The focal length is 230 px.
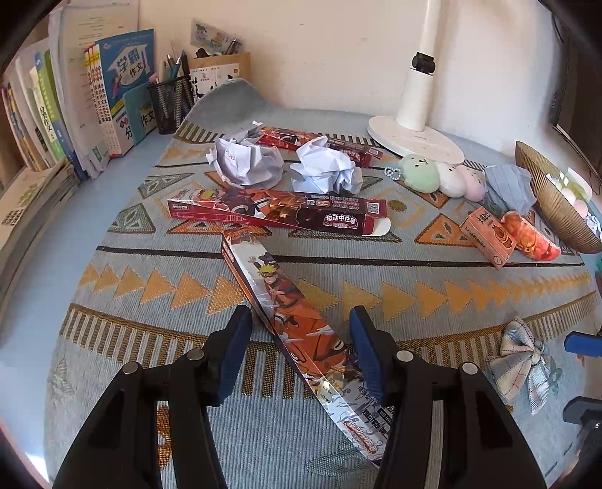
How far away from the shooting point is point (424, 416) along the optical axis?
0.046 meters

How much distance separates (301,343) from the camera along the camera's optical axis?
0.102 meters

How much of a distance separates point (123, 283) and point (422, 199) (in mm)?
275

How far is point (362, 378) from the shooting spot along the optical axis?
0.304ft

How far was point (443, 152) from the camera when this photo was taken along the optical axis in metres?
0.253

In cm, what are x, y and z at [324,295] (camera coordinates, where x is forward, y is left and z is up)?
(13.8, -1.6, -2.7)

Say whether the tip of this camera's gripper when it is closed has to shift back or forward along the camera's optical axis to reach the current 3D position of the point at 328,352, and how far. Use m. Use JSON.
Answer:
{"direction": "back", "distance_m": 0.031}

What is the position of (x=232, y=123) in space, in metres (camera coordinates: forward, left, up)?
(0.300, 0.099, 0.192)

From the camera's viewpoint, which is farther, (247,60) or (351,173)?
(247,60)

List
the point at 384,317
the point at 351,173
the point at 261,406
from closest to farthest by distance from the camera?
the point at 261,406, the point at 384,317, the point at 351,173

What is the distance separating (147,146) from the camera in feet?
0.946

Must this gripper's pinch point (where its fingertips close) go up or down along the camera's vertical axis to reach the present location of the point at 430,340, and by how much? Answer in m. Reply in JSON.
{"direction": "down", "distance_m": 0.020}

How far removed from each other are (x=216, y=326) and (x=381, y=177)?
208mm

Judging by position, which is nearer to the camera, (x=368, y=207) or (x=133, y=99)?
(x=368, y=207)

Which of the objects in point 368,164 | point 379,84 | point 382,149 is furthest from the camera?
point 379,84

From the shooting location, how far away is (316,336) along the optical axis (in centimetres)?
10.5

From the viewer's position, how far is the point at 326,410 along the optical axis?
96mm

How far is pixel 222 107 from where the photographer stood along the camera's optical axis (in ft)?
0.897

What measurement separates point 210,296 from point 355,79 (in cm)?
39.4

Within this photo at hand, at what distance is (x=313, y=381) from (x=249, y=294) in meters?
0.060

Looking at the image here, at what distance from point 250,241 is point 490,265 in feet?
0.670

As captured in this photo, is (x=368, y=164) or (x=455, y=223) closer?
(x=455, y=223)

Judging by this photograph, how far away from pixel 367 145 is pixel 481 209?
0.168m

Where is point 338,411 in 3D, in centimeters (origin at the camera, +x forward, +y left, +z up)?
(8.7, -1.8, -7.4)

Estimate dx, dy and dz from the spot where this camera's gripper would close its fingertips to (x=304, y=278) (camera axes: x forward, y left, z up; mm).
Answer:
(15, -4, 17)

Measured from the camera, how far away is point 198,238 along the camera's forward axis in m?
0.165

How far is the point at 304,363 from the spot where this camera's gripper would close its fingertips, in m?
0.036
